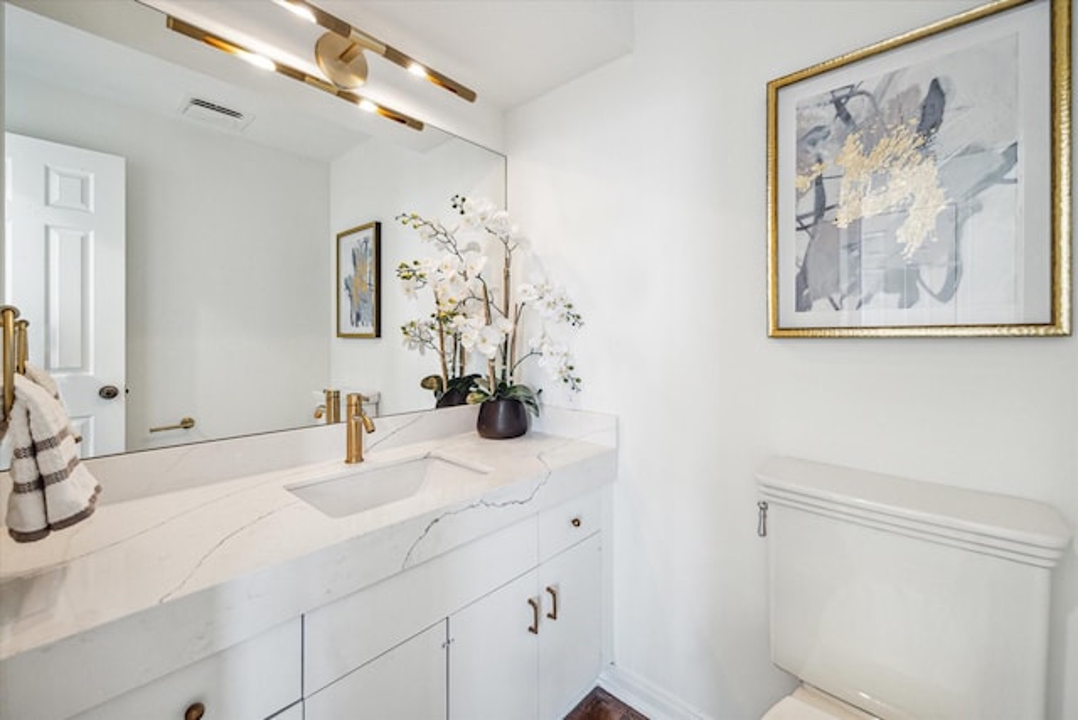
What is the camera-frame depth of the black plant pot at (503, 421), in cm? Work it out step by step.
Edges: (476, 419), (530, 419)
Real span across the view ≈ 19.4 cm
Apparent span = 530 − 476 = 54 px
Focal length ≈ 450 px
Distance from the camera = focal length × real span ÷ apparent span = 450 × 19.4 ÷ 54 = 161.7 cm
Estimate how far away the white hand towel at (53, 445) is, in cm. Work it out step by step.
Edges: (34, 368), (34, 541)
Real span across the view ≈ 24.6 cm
Apparent span = 541 − 368 = 173 px
Distance from the camera = focal length × real span ÷ apparent span = 450 × 24.6 ÷ 173 = 64.0 cm
